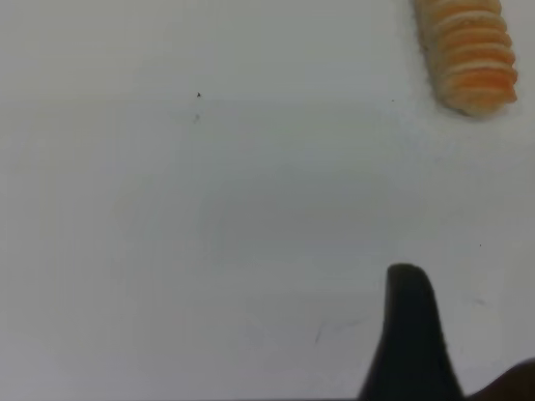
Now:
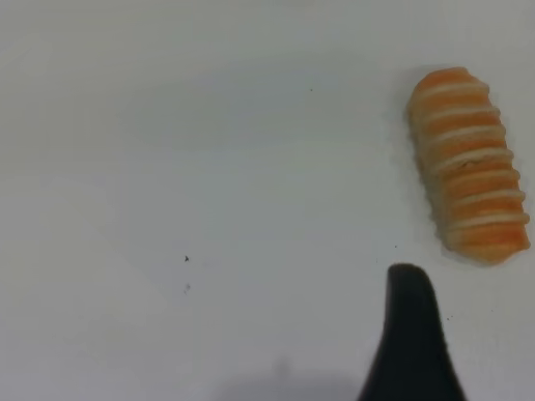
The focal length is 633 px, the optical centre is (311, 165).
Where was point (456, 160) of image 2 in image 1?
[454, 18]
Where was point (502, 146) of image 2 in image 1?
[497, 15]
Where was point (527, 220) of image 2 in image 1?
[515, 75]
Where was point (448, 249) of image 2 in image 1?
[442, 105]
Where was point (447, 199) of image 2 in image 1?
[443, 52]
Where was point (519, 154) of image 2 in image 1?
[512, 38]
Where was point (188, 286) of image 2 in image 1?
[198, 117]
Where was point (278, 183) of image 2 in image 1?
[288, 44]
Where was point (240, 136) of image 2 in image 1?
[257, 5]
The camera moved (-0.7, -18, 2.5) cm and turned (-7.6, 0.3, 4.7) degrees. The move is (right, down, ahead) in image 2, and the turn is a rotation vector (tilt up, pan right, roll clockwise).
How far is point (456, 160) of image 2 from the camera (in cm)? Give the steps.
Match in image 1: (454, 18)
Lens distortion: small
Without the rotation = (454, 18) rotated by (7.6, -0.3, -4.7) degrees = (440, -85)
Shift in y = -85 - 160 = -245 px
Pixels from centre = -85 - 165 = -250 px
Depth = (focal length * move down - pixels from centre * move ahead) / shift = (633 * (-18) - (-250) * 2.5) / (-245) = (-11394 - (-625)) / (-245) = -10769 / (-245) = 44.0 cm
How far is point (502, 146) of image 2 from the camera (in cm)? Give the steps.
Match in image 1: (497, 15)
Lens distortion: small
Without the rotation = (497, 15) rotated by (7.6, -0.3, -4.7) degrees = (484, -92)
Shift in y = -92 - 146 = -238 px
Pixels from centre = -92 - 165 = -257 px
Depth = (focal length * move down - pixels from centre * move ahead) / shift = (633 * (-18) - (-257) * 2.5) / (-238) = (-11394 - (-642.5)) / (-238) = -10751.5 / (-238) = 45.2 cm
